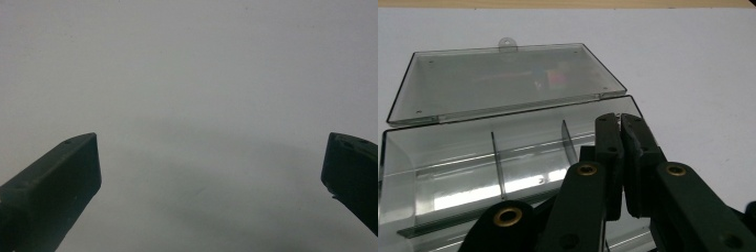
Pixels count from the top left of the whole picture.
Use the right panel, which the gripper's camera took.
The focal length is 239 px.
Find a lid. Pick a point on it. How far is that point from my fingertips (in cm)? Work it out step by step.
Where the fingertips would meet: pixel (623, 145), depth ≈ 11.2 cm
Lid: pixel (506, 79), depth ≈ 24.5 cm
Ahead = object depth − fingertip depth = 24.5 − 11.2 = 13.3 cm
Right of the fingertips ≈ -10.9 cm
Down from the fingertips ≈ -6.0 cm
Straight-line distance = √(ahead² + right² + down²) = √(13.3² + (-10.9)² + (-6.0)²) = 18.2 cm
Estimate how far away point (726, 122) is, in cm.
28.5
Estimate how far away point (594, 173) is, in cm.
7.3
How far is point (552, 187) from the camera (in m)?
0.197
